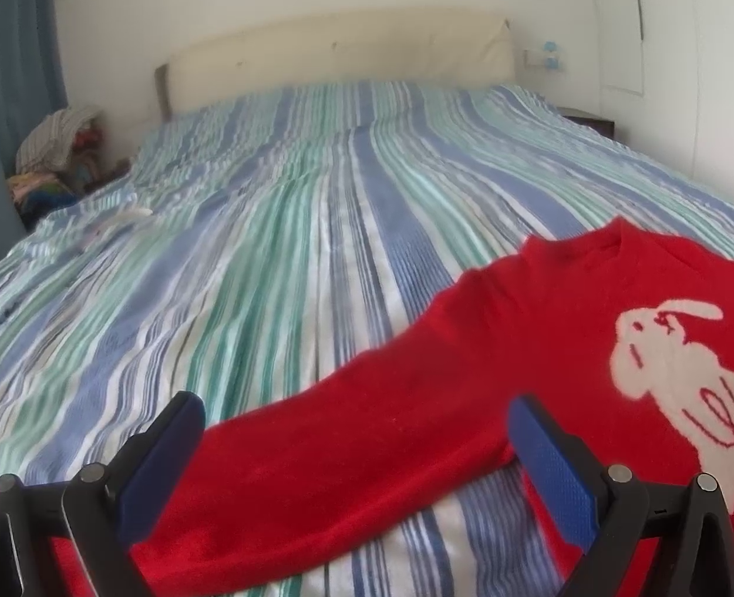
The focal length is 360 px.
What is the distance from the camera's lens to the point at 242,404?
0.225 metres

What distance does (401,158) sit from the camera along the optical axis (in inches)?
30.12

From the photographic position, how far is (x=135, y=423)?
0.702 ft

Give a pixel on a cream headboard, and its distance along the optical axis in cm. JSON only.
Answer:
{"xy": [335, 56], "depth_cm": 124.1}

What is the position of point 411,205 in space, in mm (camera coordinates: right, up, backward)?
(61, 126, -480)

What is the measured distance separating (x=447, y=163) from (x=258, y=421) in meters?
0.637

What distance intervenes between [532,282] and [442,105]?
3.559 feet

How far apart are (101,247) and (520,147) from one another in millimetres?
915

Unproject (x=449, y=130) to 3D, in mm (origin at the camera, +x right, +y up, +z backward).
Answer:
(244, 487, -965)

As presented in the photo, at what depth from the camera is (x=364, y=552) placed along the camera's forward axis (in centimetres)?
14.4

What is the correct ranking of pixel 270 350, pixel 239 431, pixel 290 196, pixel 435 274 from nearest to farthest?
1. pixel 239 431
2. pixel 270 350
3. pixel 435 274
4. pixel 290 196

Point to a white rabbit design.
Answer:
(693, 373)

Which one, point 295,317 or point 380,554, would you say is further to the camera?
point 295,317

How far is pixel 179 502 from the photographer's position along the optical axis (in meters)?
0.155

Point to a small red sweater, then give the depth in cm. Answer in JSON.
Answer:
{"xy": [564, 338], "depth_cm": 23.9}

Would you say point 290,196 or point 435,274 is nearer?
point 435,274

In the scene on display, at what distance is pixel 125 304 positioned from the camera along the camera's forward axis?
0.352m

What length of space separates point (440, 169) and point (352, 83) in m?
0.876

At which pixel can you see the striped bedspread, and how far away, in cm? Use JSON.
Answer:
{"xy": [270, 255], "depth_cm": 40.3}

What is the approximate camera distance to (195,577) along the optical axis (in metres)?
0.123

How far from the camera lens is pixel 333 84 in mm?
1252
